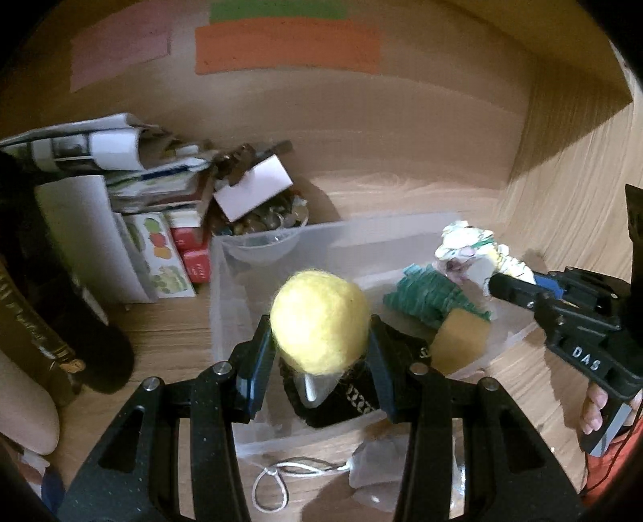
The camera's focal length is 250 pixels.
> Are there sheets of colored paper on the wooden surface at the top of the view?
Yes, there are pink, green and orange pieces of paper there.
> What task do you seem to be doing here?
Sorting small items with a bin
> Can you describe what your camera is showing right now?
Black gripper jaws are around a fuzzy yellow ball above a clear plastic container of assorted items, with papers, a dark bottle and another black gripper nearby on a wooden surface.
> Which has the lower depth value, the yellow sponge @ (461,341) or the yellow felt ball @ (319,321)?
yellow felt ball
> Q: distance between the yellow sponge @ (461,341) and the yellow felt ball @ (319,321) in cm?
11.2
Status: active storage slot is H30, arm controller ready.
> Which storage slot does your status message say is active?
The active storage slot is H30.
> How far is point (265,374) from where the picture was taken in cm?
8.4
